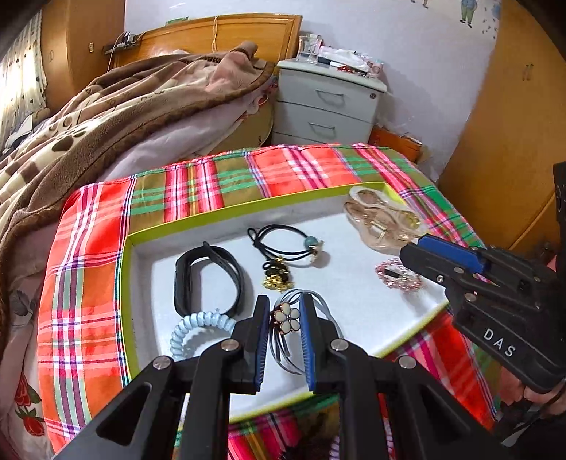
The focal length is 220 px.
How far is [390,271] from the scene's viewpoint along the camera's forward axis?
19.0cm

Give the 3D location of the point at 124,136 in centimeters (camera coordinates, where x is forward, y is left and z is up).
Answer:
(34.2, 32.0, 19.4)

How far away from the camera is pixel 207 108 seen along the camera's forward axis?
0.473 meters

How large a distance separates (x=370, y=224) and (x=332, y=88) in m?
0.700

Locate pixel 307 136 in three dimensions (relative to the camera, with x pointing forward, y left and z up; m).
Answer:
(0.842, -0.098, 0.377)

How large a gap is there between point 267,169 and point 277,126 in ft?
2.166

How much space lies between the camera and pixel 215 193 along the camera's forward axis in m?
0.237

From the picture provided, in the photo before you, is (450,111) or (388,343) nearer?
(388,343)

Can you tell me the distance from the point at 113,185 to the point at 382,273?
331mm

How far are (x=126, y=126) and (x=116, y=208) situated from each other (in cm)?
28.6

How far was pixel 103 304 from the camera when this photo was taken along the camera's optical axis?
140 mm

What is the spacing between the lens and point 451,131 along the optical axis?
3.142ft

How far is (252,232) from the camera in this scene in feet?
0.681

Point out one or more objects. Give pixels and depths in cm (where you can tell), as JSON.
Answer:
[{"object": "black wristband", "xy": [206, 281], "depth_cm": 17.1}, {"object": "tray", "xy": [127, 281], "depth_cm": 13.8}, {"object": "pale blue spiral hair tie", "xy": [198, 332]}, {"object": "black hair tie", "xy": [286, 244]}, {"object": "white flower hair tie", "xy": [286, 319]}]

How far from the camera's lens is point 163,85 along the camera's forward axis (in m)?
0.684

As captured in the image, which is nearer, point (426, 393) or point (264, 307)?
point (426, 393)

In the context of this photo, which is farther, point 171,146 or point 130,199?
point 171,146

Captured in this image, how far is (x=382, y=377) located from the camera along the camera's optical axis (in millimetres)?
61
